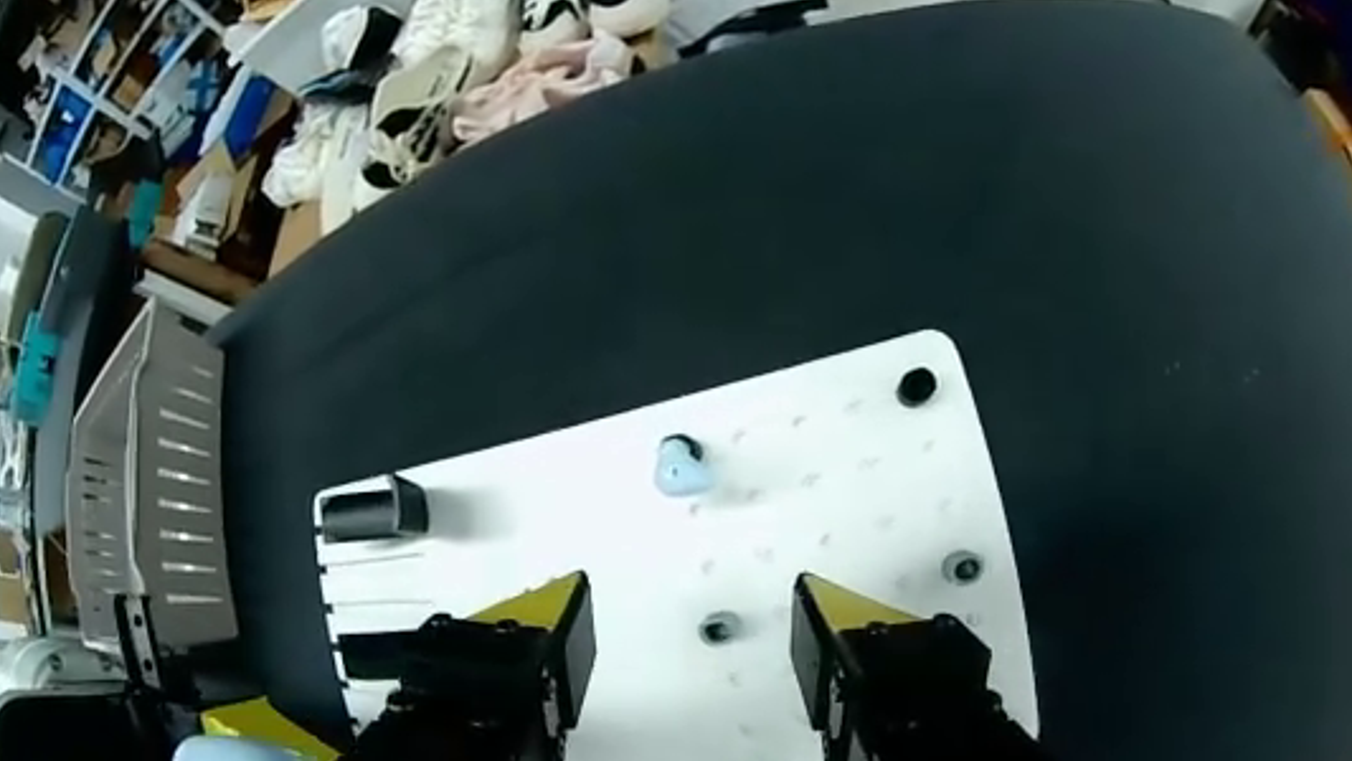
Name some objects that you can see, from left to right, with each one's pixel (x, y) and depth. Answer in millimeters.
- white sneaker: [412, 107], 509 mm
- pink cloth: [554, 77], 502 mm
- light blue plastic part: [678, 470], 146 mm

